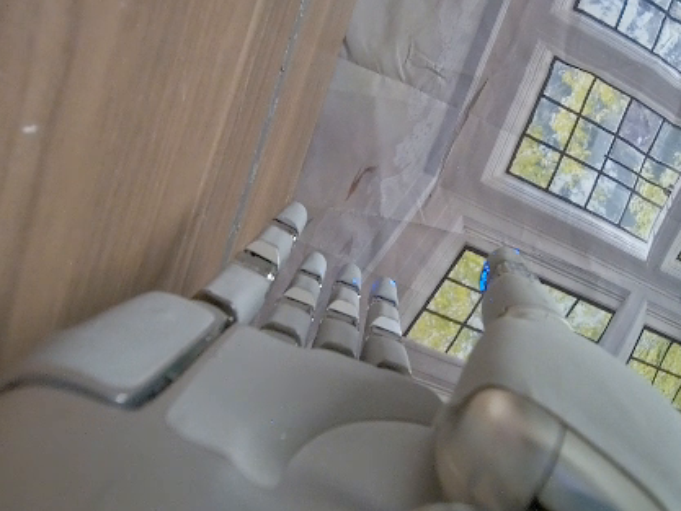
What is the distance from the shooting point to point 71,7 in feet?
0.29

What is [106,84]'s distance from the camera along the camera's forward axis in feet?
0.35

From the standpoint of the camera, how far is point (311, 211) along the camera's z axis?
0.53 m

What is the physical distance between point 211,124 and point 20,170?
0.10m

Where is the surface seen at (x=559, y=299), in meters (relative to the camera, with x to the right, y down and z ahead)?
(0.348, 0.065, 0.556)

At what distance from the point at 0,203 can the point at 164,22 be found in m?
0.07

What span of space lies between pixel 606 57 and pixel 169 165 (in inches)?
24.54

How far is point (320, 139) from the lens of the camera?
52.5cm

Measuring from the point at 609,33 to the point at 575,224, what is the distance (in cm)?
25.4

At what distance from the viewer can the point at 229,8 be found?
163 millimetres

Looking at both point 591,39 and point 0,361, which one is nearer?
point 0,361

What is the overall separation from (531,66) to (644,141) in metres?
0.21

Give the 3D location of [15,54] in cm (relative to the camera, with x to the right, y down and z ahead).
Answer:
(-6.7, -3.8, 8.0)

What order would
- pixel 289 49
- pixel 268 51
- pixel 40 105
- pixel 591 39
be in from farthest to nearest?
pixel 591 39 > pixel 289 49 > pixel 268 51 > pixel 40 105

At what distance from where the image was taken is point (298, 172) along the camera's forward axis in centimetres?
49.9

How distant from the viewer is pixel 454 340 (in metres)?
0.56

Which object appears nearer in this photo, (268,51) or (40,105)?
(40,105)

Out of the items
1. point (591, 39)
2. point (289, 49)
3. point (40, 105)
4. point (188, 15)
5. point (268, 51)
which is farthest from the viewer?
point (591, 39)

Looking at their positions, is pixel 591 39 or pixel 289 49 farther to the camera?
pixel 591 39

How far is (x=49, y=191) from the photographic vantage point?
0.327 ft

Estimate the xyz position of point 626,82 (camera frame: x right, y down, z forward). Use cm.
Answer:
(42.1, -23.5, 51.7)

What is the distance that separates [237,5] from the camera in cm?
17.1

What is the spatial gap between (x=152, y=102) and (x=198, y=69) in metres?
0.03
